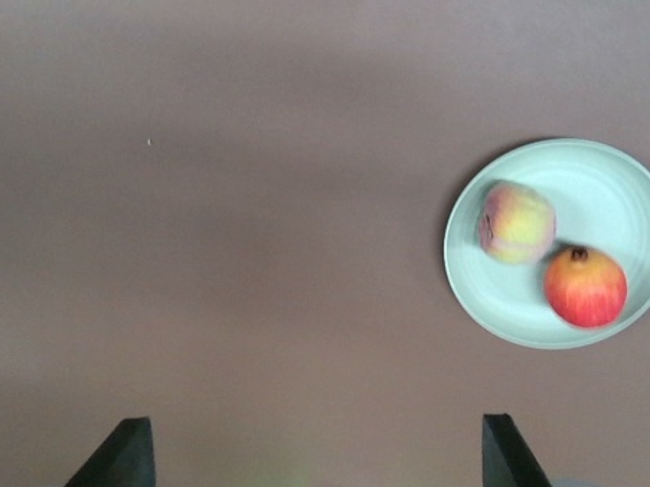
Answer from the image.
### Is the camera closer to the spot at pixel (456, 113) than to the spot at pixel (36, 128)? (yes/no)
Yes

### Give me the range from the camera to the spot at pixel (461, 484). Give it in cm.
71

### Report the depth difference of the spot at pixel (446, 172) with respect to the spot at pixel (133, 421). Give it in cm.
42

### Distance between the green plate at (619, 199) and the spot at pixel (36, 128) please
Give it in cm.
64

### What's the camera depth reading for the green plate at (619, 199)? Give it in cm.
55

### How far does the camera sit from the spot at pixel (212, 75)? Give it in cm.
58

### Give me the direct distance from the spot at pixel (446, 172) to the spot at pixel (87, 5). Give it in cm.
41

